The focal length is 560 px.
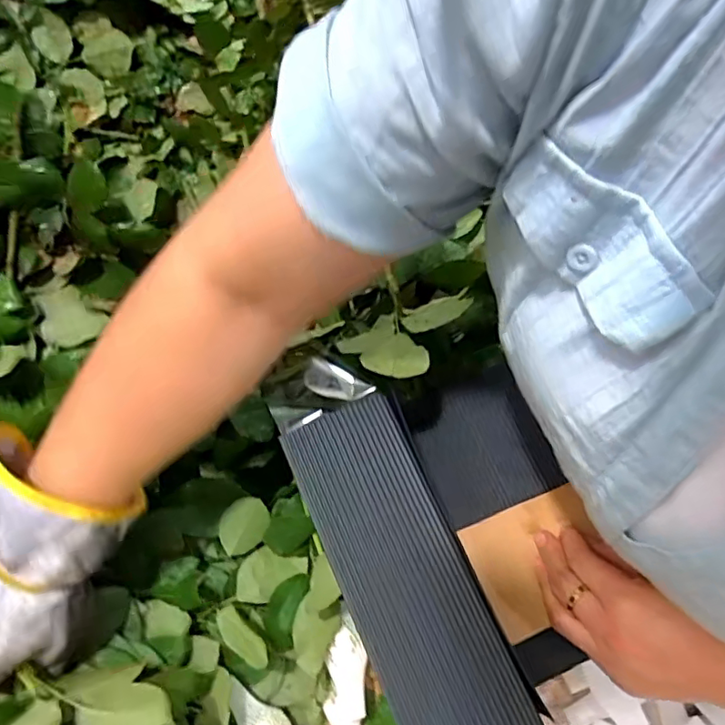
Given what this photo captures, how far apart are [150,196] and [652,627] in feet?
1.82

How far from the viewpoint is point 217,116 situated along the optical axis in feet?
2.22

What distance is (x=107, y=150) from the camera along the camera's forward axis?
637 millimetres

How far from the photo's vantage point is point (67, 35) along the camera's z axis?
2.144 feet

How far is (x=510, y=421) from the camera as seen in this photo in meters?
0.41

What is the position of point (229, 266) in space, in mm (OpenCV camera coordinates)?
(-66, -47, 288)

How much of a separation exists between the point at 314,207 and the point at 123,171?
453mm

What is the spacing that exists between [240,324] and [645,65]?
0.684ft

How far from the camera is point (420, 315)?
0.40m

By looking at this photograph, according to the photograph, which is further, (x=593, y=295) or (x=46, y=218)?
(x=46, y=218)

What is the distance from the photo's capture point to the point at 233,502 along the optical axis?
437 millimetres

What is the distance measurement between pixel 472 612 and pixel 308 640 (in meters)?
0.14

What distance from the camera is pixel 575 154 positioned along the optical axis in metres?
0.20

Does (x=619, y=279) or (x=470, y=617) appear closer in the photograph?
(x=619, y=279)

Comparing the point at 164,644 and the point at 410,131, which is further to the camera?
the point at 164,644

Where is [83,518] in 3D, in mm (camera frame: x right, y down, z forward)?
(-156, 89, 313)

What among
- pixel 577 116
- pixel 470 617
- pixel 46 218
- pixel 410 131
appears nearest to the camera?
pixel 577 116

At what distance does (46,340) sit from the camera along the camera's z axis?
1.543ft

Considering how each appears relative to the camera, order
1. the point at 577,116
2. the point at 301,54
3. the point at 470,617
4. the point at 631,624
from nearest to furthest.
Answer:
the point at 577,116 < the point at 301,54 < the point at 631,624 < the point at 470,617

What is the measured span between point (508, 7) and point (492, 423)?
28.7cm

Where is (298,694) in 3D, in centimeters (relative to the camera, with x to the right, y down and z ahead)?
(-5.0, 26.2, 42.2)

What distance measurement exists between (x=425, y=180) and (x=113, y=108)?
1.791 ft

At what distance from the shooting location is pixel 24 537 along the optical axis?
31.3cm
